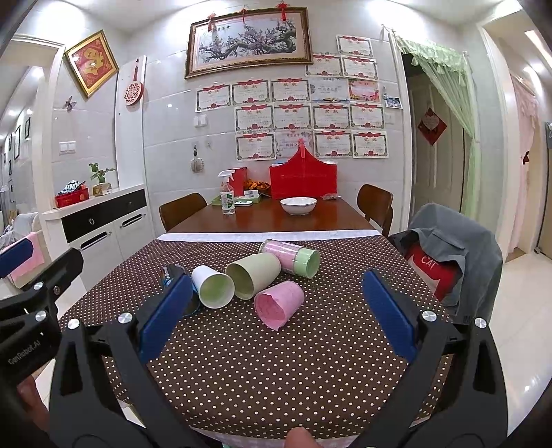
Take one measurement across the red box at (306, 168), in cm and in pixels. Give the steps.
Actual span ≈ 41.8 cm
Opposite edges: (269, 170), (336, 167)
Span in the image = √((336 − 269)² + (170 − 167)²) = 67 px
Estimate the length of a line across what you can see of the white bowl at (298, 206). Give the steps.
Actual span ≈ 14.8 cm
Opposite edges: (282, 206), (314, 206)
Span in the image = 314 − 282 = 32 px
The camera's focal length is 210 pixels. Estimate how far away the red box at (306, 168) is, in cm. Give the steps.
Distance = focal length × actual span / span in the image = 210 × 41.8 / 67 = 131.0 cm
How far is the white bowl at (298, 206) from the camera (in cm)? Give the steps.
Distance = focal length × actual span / span in the image = 210 × 14.8 / 32 = 97.1 cm
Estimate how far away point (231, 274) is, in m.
0.417
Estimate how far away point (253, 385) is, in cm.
21.0
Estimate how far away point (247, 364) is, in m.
0.248
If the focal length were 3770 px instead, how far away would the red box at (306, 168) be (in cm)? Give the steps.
Distance = focal length × actual span / span in the image = 3770 × 41.8 / 67 = 2352.0 cm
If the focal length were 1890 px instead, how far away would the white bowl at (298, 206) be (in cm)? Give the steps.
Distance = focal length × actual span / span in the image = 1890 × 14.8 / 32 = 874.1 cm
